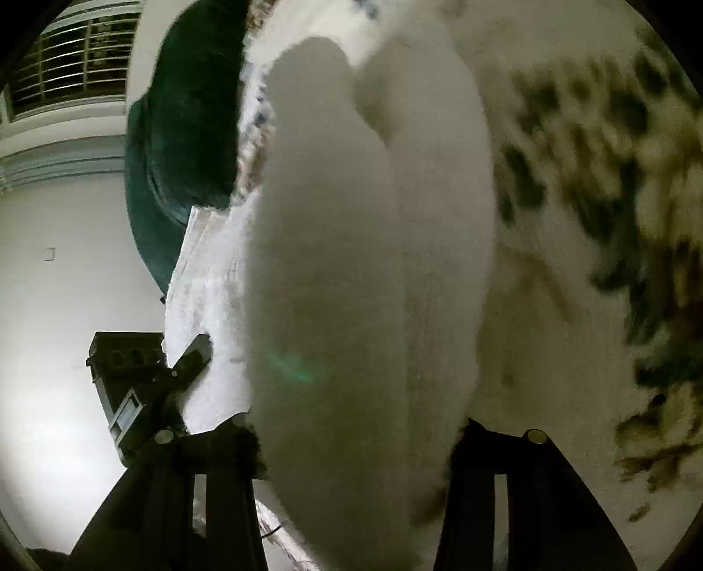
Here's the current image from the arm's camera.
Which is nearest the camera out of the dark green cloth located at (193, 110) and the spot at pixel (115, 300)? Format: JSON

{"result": "dark green cloth located at (193, 110)"}

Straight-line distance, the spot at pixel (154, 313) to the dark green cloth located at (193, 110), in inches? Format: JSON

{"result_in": 64.5}

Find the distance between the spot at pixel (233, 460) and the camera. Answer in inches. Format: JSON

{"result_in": 2.7}

